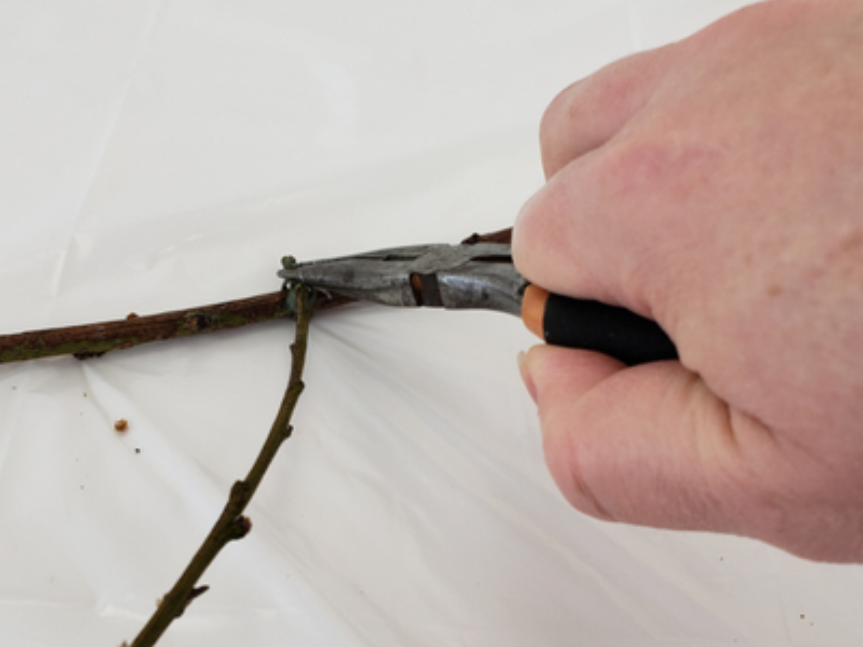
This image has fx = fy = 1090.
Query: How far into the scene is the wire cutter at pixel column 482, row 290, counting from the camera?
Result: Roughly 28.4 cm.
